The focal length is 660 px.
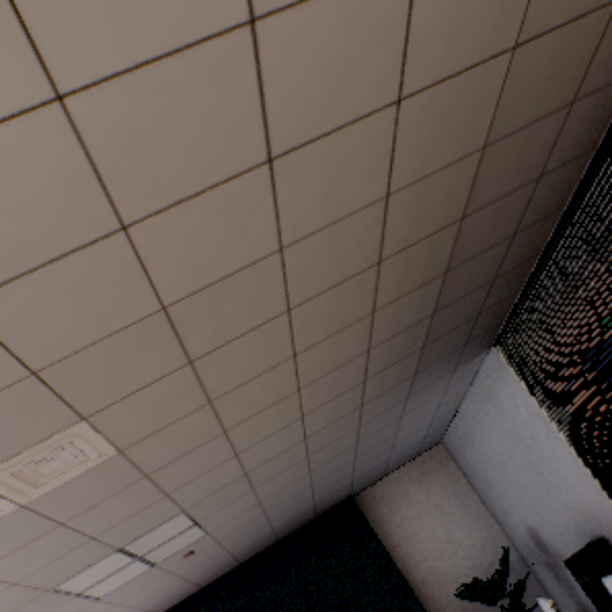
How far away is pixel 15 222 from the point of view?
1901 mm

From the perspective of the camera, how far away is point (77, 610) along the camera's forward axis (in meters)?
5.20

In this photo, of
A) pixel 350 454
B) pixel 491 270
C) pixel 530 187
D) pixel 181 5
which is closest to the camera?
pixel 181 5

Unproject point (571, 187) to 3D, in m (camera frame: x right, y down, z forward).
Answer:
(1.55, -0.66, 3.78)

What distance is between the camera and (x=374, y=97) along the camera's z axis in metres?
2.27

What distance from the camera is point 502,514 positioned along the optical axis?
7.43m

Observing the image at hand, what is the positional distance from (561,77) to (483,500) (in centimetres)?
616

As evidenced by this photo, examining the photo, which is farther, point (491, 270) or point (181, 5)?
point (491, 270)

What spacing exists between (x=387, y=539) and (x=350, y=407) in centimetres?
359

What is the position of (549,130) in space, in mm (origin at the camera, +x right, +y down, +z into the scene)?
(1141, -793, 3084)

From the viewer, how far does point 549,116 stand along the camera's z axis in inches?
117

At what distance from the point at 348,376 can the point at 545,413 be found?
2144 millimetres

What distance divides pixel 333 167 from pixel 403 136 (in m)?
0.30

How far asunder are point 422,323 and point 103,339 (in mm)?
2265

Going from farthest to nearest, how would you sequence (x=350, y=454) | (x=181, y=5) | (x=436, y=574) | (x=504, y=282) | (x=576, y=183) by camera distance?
(x=436, y=574) > (x=350, y=454) > (x=504, y=282) > (x=576, y=183) > (x=181, y=5)

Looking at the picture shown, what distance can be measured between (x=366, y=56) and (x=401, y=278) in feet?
5.09

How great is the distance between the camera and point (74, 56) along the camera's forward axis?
1634 mm

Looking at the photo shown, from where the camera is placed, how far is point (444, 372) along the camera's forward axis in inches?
218

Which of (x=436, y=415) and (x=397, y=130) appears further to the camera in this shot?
(x=436, y=415)

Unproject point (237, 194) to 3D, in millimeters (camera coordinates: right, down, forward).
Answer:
(-205, -345, 2278)

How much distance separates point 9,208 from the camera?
73.0 inches

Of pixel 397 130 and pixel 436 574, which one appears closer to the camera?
pixel 397 130

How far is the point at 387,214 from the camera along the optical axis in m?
2.90
